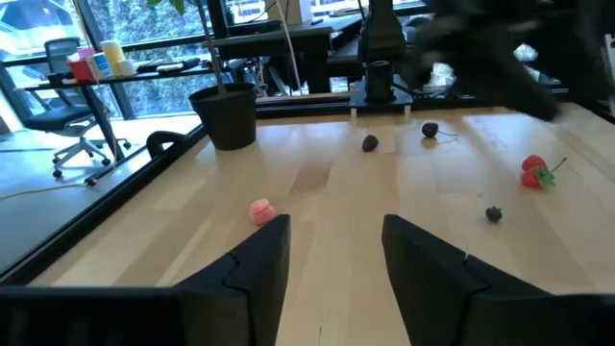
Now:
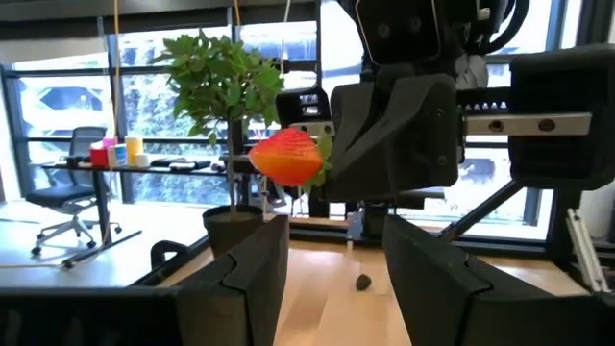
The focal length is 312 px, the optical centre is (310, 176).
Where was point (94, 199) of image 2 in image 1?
[93, 118]
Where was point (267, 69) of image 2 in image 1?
out of view
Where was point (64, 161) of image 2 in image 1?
[47, 81]
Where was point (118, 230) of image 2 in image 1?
[127, 145]
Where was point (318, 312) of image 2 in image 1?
[325, 176]
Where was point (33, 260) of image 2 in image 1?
[57, 183]
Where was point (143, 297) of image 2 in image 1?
on the gripper
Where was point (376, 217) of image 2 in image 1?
[379, 79]
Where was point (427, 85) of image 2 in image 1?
moved
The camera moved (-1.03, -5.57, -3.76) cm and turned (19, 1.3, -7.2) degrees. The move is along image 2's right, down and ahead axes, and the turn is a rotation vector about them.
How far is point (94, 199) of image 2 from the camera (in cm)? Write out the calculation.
In image 1: (93, 118)
Lens distortion: small
Corrected for the turn = (93, 118) rotated by (-19, -1.3, 7.2) degrees = (89, 195)
Shift in x = 89 − 94 = -5 px, too small to triangulate
Estimated depth ≈ 289.0 cm
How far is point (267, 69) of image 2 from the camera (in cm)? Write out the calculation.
In image 1: out of view, so can't triangulate
Estimated depth ≈ 54.5 cm
